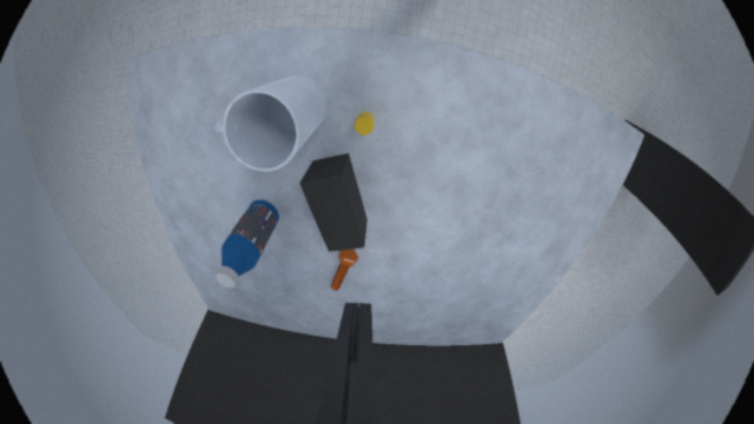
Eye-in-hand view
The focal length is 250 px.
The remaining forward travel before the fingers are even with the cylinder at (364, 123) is 22.5 centimeters.
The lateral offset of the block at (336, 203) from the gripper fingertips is 4.5 centimeters left.
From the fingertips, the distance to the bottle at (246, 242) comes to 26.5 centimeters.
